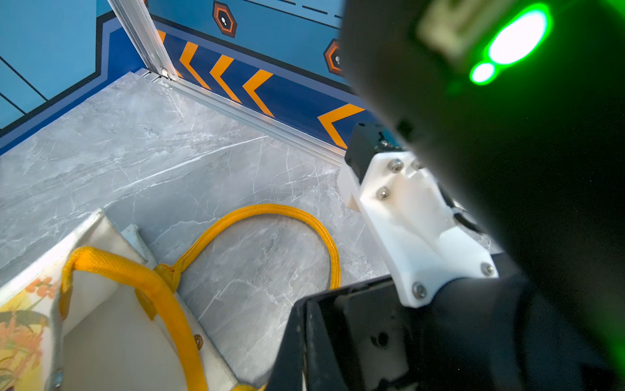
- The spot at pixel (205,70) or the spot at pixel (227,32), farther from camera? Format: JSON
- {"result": "spot at pixel (205,70)"}
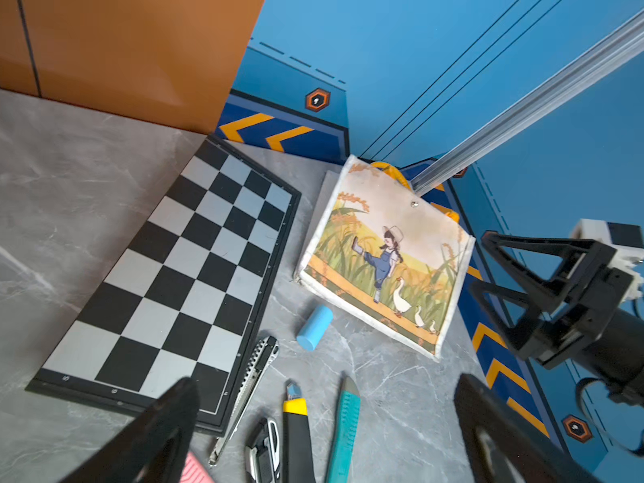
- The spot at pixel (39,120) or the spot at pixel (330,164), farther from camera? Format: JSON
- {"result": "spot at pixel (330,164)"}
